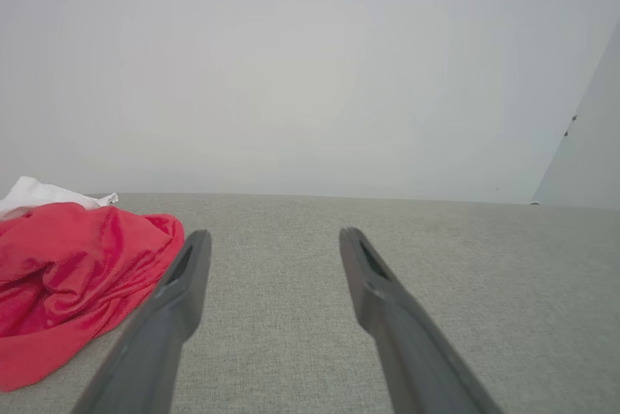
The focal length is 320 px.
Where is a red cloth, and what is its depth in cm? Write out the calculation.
Position in the image: (33, 282)
Edges: (34, 209), (48, 373)
Size in pixels = √((48 − 34)² + (373 − 209)²) = 165 px
Physical size ≈ 11.8 cm
Distance = focal length × physical size / size in pixels = 320 × 11.8 / 165 = 22.9 cm
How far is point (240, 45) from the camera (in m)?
0.533
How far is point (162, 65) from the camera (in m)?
0.534
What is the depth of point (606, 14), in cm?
57.5
